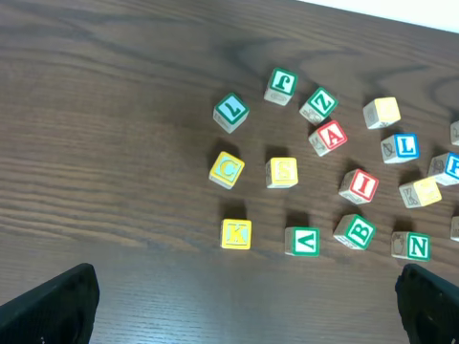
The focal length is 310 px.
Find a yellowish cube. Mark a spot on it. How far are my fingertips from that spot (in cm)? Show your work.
Where the fingertips would meet: at (242, 282), depth ≈ 9.5 cm
Yellowish cube: at (282, 167), depth ≈ 35.0 cm
Ahead = object depth − fingertip depth = 35.0 − 9.5 = 25.5 cm
Right of the fingertips ≈ 4.3 cm
Down from the fingertips ≈ -3.9 cm
Distance = √(ahead² + right² + down²) = √(25.5² + 4.3² + (-3.9)²) = 26.2 cm
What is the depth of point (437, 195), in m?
0.374
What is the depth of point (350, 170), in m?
0.395
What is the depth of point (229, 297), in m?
0.343
